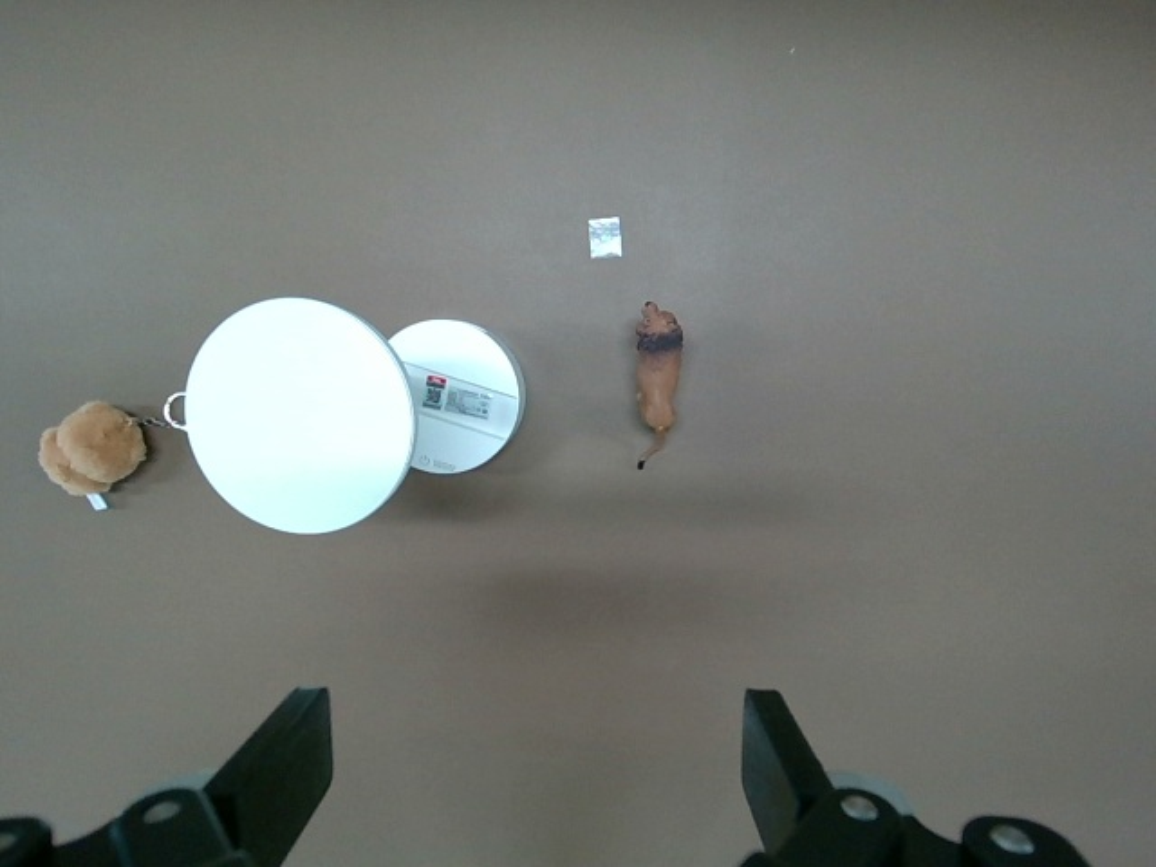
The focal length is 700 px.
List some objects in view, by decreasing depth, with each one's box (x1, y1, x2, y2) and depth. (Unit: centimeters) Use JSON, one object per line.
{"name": "brown toy animal", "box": [38, 401, 146, 497], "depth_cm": 54.3}
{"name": "silver square sticker", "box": [589, 217, 623, 258], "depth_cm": 54.0}
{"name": "white round base", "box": [390, 320, 524, 473], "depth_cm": 53.4}
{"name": "brown toy animal", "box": [636, 302, 683, 470], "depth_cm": 48.3}

